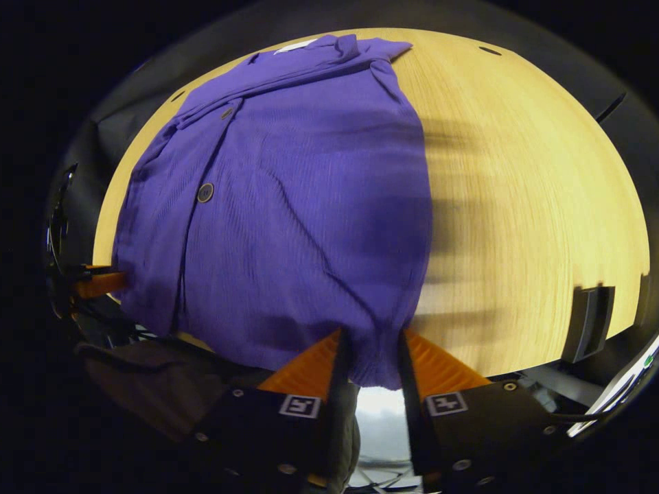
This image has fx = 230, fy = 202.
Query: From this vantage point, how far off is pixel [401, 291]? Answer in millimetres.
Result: I'd estimate 129 mm.
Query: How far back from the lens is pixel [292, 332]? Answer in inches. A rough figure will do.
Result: Its depth is about 6 in.
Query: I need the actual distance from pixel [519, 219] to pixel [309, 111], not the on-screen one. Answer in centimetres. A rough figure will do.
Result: Roughly 21 cm.
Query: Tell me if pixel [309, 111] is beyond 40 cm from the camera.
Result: no
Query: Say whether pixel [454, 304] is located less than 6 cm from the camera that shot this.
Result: no
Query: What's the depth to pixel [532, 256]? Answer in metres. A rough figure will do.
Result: The camera is 0.11 m from pixel [532, 256].
